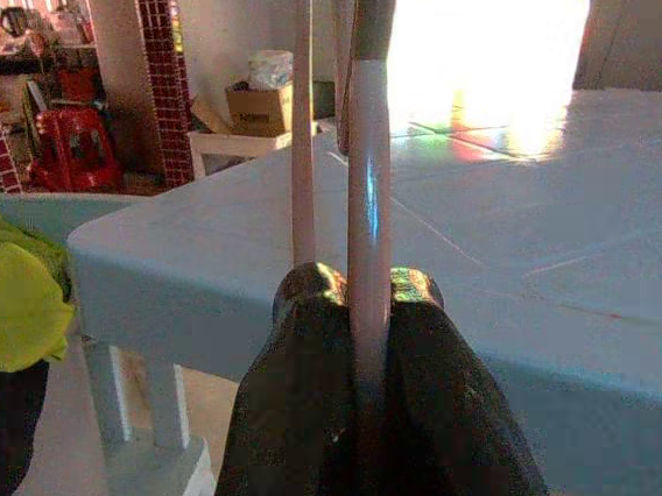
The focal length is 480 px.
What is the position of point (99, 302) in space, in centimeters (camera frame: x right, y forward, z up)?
(-10.3, 20.8, -2.4)

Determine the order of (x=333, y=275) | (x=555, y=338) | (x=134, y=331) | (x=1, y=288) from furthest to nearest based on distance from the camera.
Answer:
(x=1, y=288), (x=134, y=331), (x=555, y=338), (x=333, y=275)

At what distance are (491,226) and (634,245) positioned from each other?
0.064m

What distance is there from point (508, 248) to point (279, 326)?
0.565ft

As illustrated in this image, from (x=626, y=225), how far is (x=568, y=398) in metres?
0.154

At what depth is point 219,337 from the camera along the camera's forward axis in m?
0.181

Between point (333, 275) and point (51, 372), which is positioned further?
point (51, 372)

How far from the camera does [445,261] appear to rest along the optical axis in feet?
0.676

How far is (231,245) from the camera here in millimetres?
212

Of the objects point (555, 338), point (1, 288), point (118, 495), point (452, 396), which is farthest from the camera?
point (118, 495)

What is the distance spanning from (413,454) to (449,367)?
0.48 inches

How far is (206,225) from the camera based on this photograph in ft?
0.789

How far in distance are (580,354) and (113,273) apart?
0.179 metres

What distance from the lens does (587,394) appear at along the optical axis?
12.9cm

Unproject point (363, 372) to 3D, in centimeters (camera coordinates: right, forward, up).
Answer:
(0.5, 6.9, -1.8)

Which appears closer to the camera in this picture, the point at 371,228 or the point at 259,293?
the point at 371,228

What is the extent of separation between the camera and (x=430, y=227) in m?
0.241

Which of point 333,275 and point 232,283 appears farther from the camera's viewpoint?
point 232,283

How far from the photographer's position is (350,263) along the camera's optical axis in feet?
0.247

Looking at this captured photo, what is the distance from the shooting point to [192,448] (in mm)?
653

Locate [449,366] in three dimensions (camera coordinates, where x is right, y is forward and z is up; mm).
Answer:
(16, 64, -16)

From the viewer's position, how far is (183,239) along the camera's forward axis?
0.724 feet

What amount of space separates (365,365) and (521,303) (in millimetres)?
117
